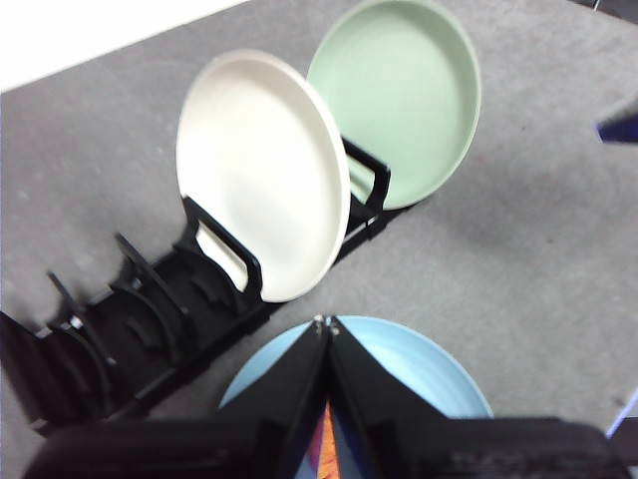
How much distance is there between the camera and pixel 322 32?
736mm

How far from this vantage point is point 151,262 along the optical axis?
45.4 cm

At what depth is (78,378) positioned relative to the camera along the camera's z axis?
1.147 feet

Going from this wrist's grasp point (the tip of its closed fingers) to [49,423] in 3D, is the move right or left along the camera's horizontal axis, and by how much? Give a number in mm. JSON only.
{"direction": "left", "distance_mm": 168}

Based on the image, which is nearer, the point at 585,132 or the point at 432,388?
the point at 432,388

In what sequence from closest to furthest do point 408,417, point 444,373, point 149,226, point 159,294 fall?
1. point 408,417
2. point 444,373
3. point 159,294
4. point 149,226

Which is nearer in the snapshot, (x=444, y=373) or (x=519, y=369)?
(x=444, y=373)

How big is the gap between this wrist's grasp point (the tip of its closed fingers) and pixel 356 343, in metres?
0.023

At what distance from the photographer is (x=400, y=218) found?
484 millimetres

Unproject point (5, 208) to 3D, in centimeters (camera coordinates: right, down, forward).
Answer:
(-35.7, -3.6, 50.5)

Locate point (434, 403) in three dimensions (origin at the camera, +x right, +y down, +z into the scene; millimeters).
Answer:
(81, 123, 341)

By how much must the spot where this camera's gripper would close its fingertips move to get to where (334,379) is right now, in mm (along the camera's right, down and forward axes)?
(2, 5, -28)

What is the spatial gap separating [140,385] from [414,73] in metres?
0.365

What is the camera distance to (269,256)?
15.05 inches

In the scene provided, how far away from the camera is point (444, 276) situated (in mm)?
434

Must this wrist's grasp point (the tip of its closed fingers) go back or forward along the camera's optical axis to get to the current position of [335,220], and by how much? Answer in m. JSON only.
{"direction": "forward", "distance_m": 0.194}

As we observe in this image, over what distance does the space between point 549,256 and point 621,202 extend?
0.124 metres

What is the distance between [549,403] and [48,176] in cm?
57.2

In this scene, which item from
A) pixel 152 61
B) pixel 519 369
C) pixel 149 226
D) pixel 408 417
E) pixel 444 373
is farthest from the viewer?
pixel 152 61

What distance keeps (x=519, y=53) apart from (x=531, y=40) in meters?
0.048

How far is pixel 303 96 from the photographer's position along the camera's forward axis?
1.077 feet

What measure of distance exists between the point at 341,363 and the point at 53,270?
44.2 cm

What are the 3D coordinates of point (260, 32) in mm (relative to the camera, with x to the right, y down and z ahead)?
(-107, -338, 739)

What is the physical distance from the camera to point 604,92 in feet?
2.038

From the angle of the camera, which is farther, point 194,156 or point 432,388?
point 194,156

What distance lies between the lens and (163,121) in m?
0.606

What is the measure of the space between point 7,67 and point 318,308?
581mm
